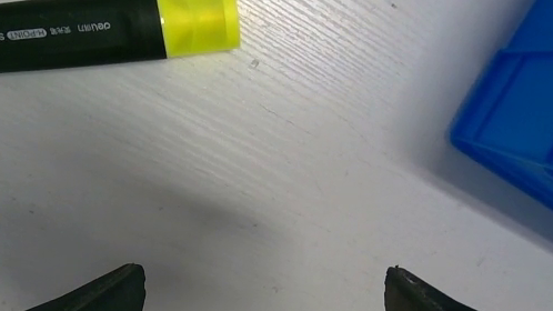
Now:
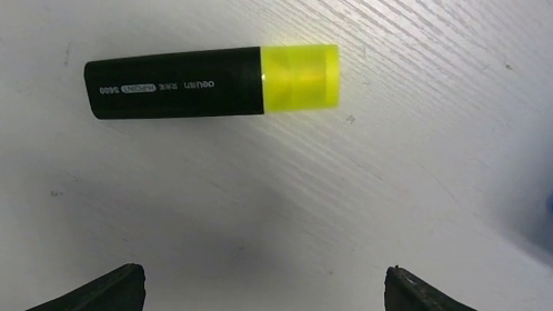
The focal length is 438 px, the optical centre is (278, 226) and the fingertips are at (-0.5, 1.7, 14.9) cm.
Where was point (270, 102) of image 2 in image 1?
[172, 46]
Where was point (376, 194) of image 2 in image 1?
[290, 139]
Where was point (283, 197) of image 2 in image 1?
[197, 149]
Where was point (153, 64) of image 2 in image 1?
[40, 8]
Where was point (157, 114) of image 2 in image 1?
[51, 65]
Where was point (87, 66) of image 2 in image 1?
out of view
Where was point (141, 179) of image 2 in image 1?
[42, 141]
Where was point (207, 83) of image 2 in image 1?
[102, 25]
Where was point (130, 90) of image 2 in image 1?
[17, 36]
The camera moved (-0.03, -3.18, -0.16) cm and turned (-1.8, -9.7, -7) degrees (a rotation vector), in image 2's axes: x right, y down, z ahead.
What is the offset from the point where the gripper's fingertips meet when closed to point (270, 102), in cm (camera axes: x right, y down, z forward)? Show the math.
Same point in image 1: (172, 46)
Lens distortion: small
With the camera's turn undone = (172, 46) rotated by (1.8, 9.7, 7) degrees = (270, 27)
Disparity in y = 27 - 102 = -75 px
Pixels from centre = 27 - 226 = -199 px
Depth = (focal length * move down - pixels from centre * move ahead) / disparity = (438 * (-3.18) - (-199) * (-0.16)) / (-75) = (-1392.84 - 31.84) / (-75) = -1424.68 / (-75) = 19.0 cm
Right of the camera = (x - centre x) * depth / focal length = (270 - 278) * 19.0 / 438 = -0.3 cm
Down from the camera = (y - centre y) * depth / focal length = (102 - 226) * 19.0 / 438 = -5.4 cm
From the fingertips = (right, down, depth) - fingertips = (-0.3, -5.4, 19.0) - (-0.5, 1.7, 14.9) = (0.2, -7.1, 4.1) cm
Between the fingers? no
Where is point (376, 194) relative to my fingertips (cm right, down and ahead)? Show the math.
Same point in image 1: (290, 139)
Lens distortion: small
With the camera's turn undone = (290, 139) rotated by (1.8, 9.7, 7) degrees = (377, 129)
Disparity in y = 129 - 194 = -65 px
Pixels from centre = 129 - 226 = -97 px
Depth = (focal length * move down - pixels from centre * move ahead) / disparity = (438 * (-3.18) - (-97) * (-0.16)) / (-65) = (-1392.84 - 15.52) / (-65) = -1408.36 / (-65) = 21.7 cm
Right of the camera = (x - centre x) * depth / focal length = (376 - 278) * 21.7 / 438 = 4.9 cm
Down from the camera = (y - centre y) * depth / focal length = (194 - 226) * 21.7 / 438 = -1.6 cm
From the fingertips = (right, down, depth) - fingertips = (4.9, -1.6, 21.7) - (-0.5, 1.7, 14.9) = (5.4, -3.3, 6.8) cm
Between the fingers? no
